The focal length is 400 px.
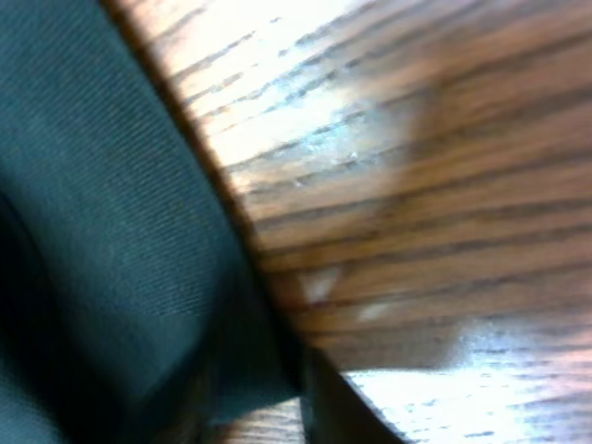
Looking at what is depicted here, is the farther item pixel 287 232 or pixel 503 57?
pixel 287 232

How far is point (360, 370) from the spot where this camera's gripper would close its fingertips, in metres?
0.025

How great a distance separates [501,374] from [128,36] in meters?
0.105

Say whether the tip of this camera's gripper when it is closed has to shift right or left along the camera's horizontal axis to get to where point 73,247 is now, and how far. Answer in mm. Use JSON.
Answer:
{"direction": "left", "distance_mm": 42}

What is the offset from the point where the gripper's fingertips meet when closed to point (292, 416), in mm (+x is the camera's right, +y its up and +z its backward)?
(9, -17, -13)

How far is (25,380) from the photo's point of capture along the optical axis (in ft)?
0.283

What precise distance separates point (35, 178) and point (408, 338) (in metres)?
0.091

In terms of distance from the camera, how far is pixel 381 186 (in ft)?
0.261

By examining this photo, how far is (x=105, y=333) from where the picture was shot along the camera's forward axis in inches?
3.69

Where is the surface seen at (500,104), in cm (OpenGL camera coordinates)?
(3.4, 2.0, -7.0)

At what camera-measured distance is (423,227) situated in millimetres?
81

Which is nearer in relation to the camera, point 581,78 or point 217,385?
point 581,78

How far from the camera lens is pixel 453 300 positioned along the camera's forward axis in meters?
0.085

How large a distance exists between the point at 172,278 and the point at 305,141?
0.042 m

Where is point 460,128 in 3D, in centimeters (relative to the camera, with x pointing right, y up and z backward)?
(2.8, 1.6, -7.3)

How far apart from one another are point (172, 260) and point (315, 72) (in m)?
0.049

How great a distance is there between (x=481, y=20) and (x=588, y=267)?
0.154ft

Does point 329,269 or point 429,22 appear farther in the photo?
point 329,269

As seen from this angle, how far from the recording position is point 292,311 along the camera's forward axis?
0.310 feet

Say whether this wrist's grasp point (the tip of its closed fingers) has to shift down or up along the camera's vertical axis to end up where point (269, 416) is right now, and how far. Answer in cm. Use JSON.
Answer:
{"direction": "down", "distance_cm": 1.9}

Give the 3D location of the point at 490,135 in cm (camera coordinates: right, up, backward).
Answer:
(3.3, 1.5, -7.2)

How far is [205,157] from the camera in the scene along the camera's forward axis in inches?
3.36

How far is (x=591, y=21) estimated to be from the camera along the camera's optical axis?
0.064 metres

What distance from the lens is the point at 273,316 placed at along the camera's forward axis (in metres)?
0.095

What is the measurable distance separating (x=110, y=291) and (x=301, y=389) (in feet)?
0.161
